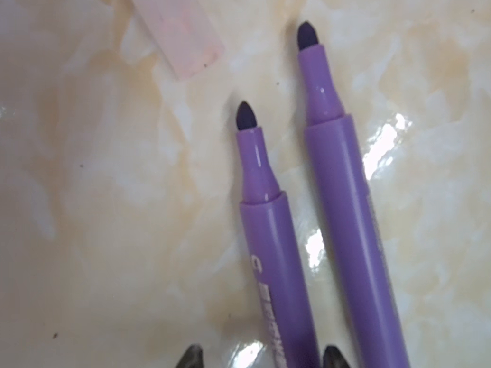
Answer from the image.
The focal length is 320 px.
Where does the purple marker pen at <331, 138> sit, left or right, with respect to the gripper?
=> right
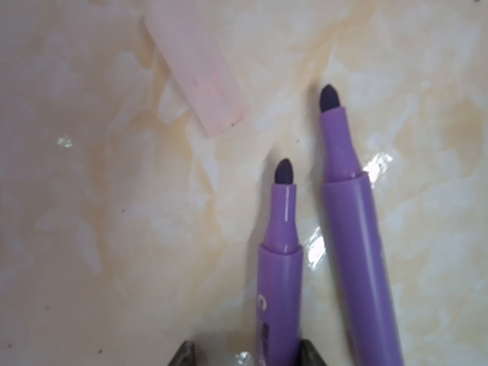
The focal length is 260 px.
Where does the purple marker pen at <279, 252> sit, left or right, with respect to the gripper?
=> right
